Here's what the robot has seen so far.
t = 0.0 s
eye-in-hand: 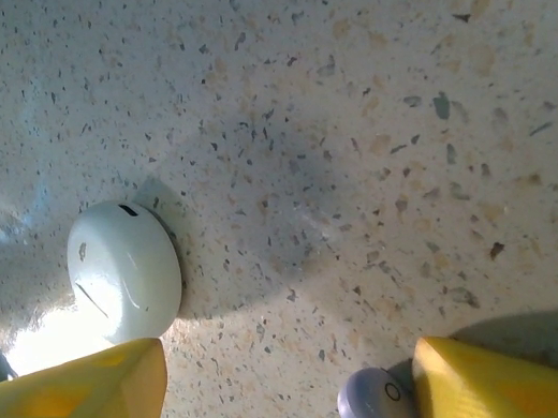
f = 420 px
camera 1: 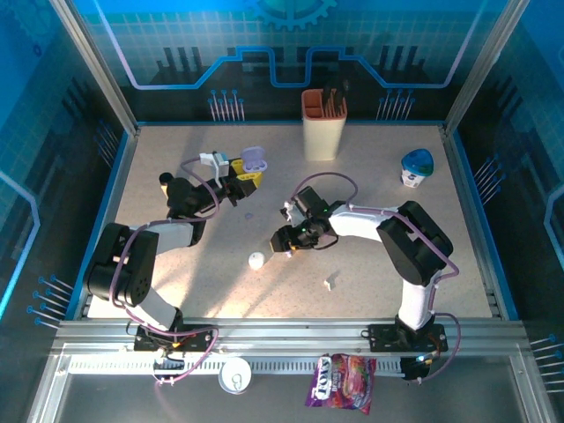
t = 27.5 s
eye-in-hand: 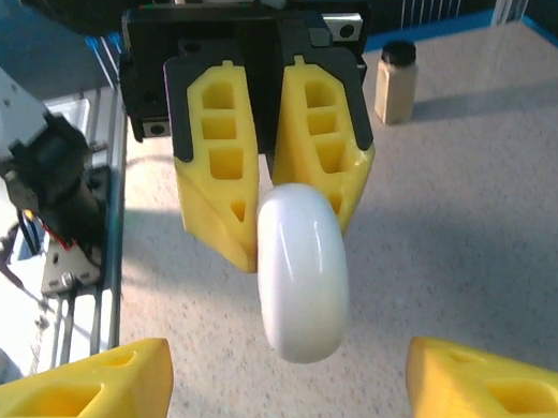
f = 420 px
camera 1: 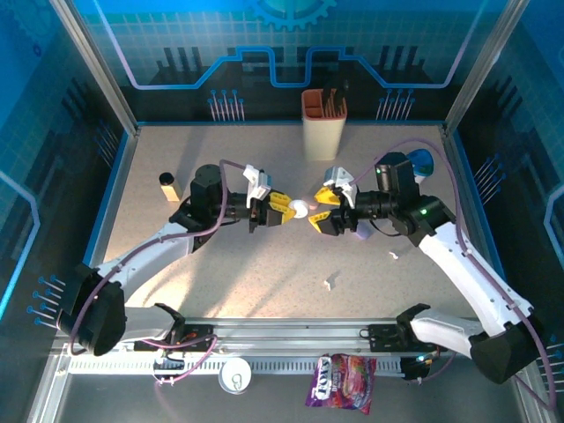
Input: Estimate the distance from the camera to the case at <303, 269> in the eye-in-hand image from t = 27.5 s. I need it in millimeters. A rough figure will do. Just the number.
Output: 99
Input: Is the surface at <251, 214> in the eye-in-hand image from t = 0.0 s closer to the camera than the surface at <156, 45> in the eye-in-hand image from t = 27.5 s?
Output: Yes.
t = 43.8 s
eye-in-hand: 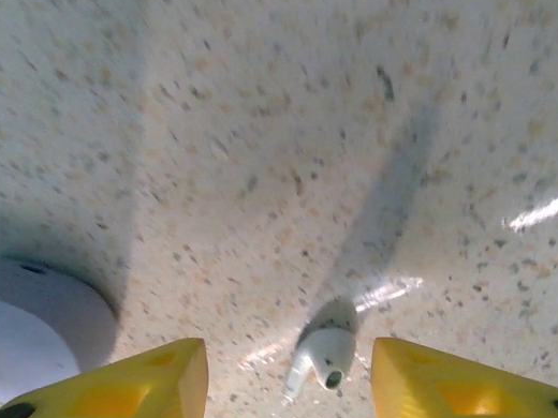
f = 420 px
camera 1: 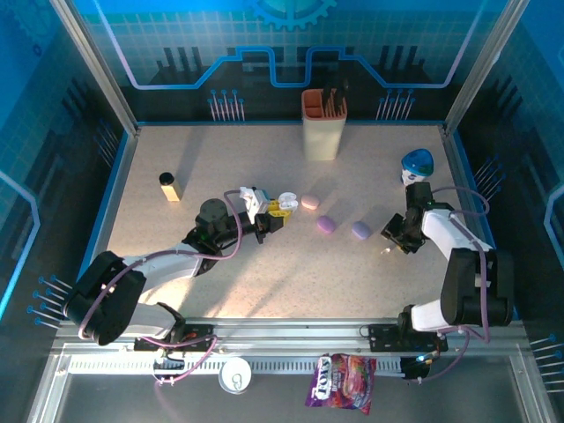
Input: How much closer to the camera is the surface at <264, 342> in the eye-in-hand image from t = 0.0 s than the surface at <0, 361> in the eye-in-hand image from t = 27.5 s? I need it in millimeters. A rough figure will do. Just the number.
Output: 285
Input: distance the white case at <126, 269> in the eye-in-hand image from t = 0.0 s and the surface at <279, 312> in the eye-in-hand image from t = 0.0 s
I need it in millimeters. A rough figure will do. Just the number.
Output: 47
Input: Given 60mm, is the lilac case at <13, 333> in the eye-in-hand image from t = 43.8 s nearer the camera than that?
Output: No.
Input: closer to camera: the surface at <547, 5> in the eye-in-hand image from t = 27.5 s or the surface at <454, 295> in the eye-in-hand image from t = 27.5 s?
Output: surface at <454, 295> in the eye-in-hand image from t = 27.5 s
